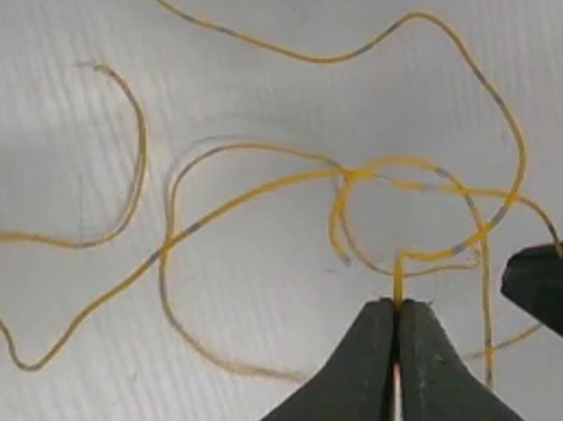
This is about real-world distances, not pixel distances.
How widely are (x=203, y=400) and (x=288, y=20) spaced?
0.15 metres

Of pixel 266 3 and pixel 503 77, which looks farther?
pixel 503 77

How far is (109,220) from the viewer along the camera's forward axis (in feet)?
1.02

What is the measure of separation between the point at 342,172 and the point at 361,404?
0.25 m

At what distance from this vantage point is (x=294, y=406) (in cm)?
9.4

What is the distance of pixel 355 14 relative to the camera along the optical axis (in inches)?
13.13

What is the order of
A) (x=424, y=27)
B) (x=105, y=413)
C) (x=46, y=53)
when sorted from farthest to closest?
(x=424, y=27), (x=105, y=413), (x=46, y=53)

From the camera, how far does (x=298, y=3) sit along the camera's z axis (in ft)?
1.06

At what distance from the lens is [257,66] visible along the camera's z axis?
32.2 centimetres

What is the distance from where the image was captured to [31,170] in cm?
29.8

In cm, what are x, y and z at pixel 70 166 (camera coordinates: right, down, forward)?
(-7.3, -1.5, 30.3)

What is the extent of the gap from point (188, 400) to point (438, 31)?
0.590ft

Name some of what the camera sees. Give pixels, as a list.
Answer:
- cables (401, 170)

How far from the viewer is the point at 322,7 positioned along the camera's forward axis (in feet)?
1.08

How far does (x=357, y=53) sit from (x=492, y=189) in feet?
0.29

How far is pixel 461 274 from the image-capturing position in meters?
0.37

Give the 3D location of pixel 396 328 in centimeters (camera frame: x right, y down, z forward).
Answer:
(1.7, 1.8, 12.4)

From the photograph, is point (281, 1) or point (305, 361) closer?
point (281, 1)
